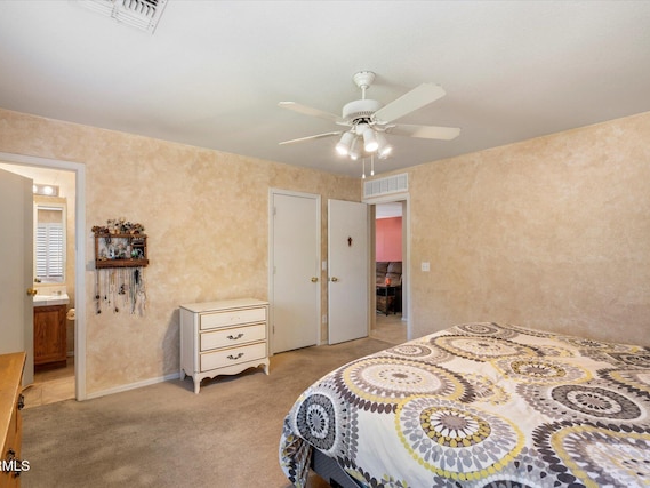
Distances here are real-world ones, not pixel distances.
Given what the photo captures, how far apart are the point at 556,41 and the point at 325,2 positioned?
1.24 metres

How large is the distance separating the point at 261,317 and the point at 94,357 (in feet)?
4.89

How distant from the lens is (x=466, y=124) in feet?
9.22

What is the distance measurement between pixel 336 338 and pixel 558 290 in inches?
102

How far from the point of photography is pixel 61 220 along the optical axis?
153 inches

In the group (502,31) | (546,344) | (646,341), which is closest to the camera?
(502,31)

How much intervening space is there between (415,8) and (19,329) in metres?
3.96

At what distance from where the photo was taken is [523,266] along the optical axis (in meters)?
3.29

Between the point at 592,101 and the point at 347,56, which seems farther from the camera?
the point at 592,101

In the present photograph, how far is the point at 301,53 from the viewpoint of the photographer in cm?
175

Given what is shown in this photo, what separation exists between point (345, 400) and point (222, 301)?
2.35 meters

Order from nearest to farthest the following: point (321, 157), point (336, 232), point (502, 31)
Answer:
point (502, 31), point (321, 157), point (336, 232)

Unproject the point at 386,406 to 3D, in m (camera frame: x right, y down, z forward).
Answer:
(0.25, 0.67, 1.33)

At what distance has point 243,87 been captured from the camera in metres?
2.10

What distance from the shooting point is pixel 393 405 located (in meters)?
1.33

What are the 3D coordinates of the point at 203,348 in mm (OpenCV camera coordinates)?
(-1119, 956, 2911)

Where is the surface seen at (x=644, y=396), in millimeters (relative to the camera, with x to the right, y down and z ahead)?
(1342, 640, 1408)

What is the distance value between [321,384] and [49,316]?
11.5 feet

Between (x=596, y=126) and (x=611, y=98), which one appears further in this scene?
(x=596, y=126)

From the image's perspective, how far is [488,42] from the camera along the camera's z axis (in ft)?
5.61

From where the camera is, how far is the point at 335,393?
1.51m

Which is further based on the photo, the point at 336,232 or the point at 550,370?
the point at 336,232

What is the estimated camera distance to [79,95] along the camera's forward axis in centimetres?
217
